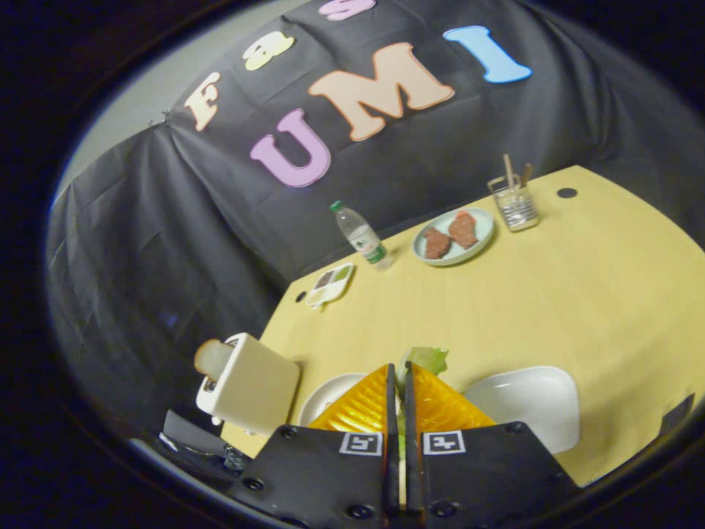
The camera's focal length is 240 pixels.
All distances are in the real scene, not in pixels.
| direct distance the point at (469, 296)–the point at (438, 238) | 23 cm. |
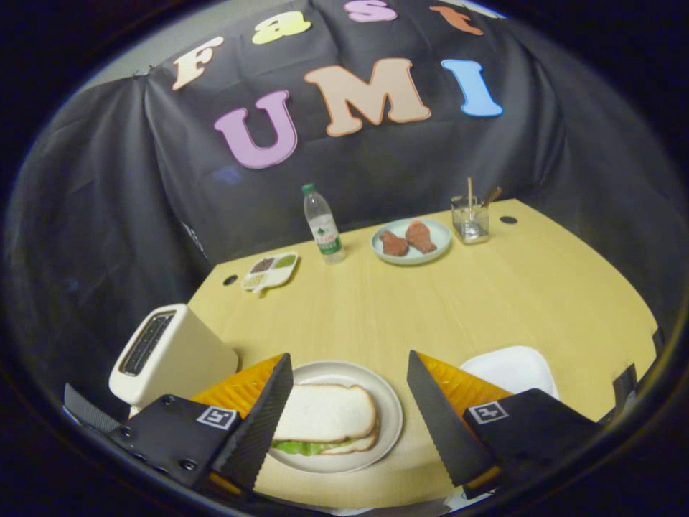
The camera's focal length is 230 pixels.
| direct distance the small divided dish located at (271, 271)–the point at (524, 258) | 68 cm. |
